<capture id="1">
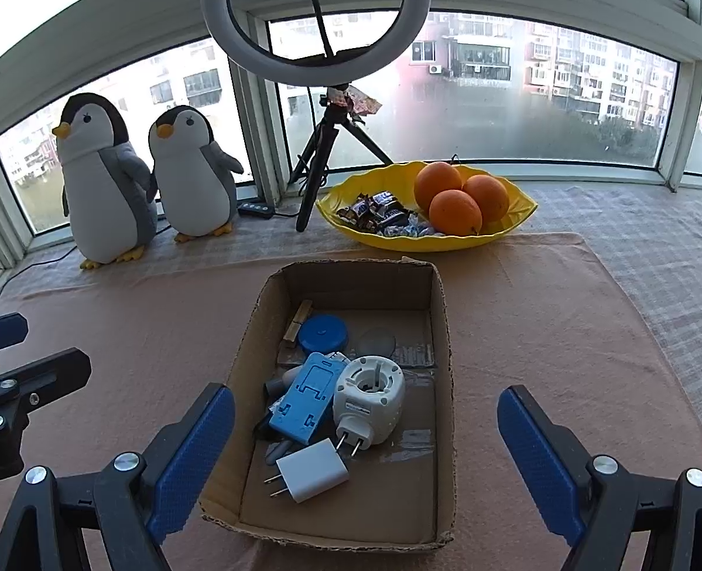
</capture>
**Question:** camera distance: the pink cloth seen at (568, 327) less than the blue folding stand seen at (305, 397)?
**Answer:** no

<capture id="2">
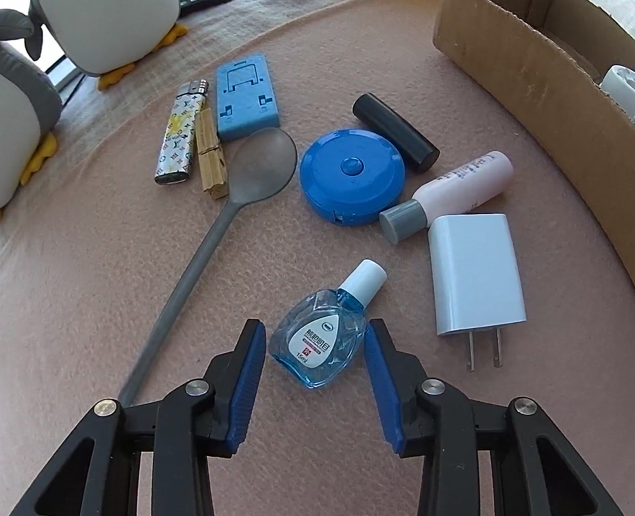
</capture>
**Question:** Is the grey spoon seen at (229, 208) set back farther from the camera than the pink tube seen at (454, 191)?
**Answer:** yes

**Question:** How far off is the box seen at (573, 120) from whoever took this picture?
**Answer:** ~10.6 centimetres

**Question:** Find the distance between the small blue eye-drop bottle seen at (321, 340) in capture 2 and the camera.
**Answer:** ~11.2 centimetres

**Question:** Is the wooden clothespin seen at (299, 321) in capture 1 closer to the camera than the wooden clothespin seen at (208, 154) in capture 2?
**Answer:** no

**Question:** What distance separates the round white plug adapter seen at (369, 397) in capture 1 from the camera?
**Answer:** ~26.1 centimetres

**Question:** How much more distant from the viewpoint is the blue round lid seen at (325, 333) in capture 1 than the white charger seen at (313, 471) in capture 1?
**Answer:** ~11.0 centimetres

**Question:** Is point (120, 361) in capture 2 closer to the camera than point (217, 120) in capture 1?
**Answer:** yes

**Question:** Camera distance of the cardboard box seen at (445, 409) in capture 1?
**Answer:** ~25.7 centimetres

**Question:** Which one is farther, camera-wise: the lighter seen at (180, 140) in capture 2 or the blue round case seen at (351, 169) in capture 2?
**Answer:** the lighter

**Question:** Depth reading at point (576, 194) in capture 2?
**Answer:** ~13.5 centimetres

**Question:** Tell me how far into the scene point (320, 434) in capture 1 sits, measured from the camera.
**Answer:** ~28.9 centimetres

